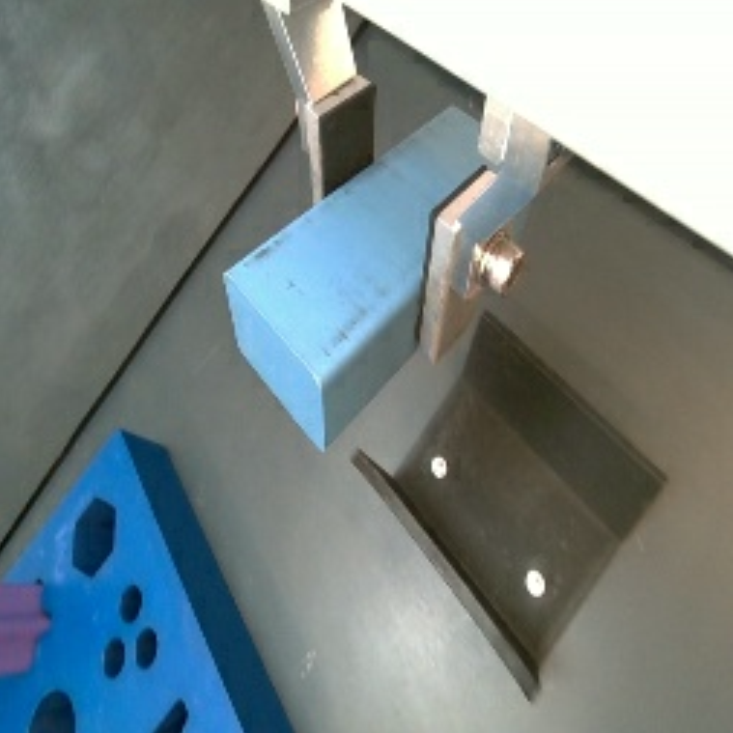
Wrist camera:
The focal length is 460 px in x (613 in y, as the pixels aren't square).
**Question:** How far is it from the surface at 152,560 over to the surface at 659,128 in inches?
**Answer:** approx. 12.9 inches

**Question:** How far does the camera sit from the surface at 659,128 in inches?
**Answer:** approx. 2.4 inches

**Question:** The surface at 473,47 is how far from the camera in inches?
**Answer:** approx. 3.0 inches

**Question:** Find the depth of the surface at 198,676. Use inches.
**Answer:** approx. 10.7 inches

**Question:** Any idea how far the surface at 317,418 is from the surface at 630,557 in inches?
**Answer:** approx. 8.7 inches

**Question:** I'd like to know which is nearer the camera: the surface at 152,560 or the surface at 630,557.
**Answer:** the surface at 630,557

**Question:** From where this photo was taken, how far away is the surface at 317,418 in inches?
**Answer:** approx. 4.9 inches

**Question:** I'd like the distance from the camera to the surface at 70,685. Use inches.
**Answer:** approx. 11.8 inches

